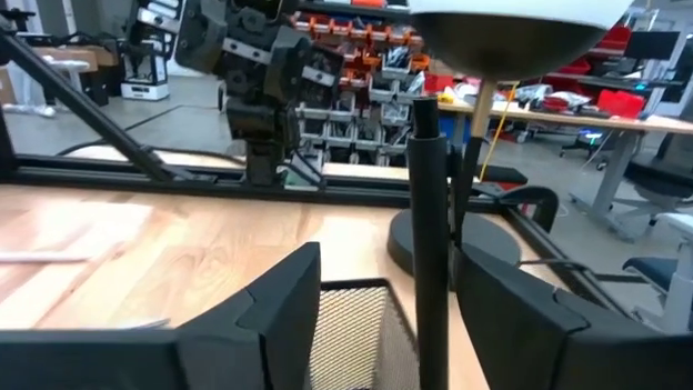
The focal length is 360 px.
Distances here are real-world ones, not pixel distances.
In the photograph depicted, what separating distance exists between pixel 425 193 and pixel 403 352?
0.344 feet

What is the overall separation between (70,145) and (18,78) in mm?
1457

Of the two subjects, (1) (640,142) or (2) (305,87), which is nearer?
(2) (305,87)

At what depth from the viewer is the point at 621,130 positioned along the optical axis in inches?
96.78

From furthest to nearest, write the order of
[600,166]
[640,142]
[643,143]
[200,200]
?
[600,166], [643,143], [640,142], [200,200]

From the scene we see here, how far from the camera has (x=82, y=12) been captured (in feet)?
14.32

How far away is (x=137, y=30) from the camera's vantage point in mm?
307

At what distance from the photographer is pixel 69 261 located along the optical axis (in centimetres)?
35.5

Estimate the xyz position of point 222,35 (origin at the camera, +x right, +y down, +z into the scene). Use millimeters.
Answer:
(-104, -134, 302)

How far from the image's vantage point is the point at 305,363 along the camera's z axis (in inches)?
3.42

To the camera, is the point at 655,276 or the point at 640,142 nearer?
the point at 655,276

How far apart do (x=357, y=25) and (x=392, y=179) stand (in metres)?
1.60

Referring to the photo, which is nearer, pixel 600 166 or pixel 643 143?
pixel 643 143

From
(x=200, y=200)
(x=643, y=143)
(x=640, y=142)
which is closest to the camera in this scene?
(x=200, y=200)

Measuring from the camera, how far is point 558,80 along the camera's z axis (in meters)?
4.06

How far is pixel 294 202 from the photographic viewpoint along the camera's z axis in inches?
20.64

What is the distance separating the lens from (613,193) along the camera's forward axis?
100.78 inches

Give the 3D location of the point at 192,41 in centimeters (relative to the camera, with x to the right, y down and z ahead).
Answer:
(-12.8, -12.8, 29.9)

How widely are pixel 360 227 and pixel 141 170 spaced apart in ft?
1.02

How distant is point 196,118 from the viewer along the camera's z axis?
13.245 feet

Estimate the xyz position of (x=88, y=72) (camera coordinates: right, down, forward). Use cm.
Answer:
(-283.4, -133.9, 394.1)

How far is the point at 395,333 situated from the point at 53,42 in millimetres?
5251

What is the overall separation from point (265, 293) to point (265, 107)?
1.398 feet
